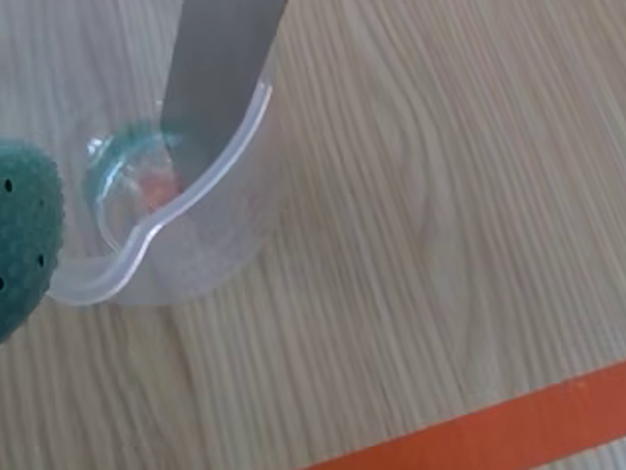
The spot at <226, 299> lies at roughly 25.0 centimetres from the camera.
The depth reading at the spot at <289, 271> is 24.9 centimetres.
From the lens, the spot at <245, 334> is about 24.6 centimetres away.
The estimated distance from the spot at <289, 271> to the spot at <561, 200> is 9.0 centimetres.
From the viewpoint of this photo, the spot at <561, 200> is 24.4 centimetres away.
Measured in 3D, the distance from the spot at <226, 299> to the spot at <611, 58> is 15.4 centimetres.
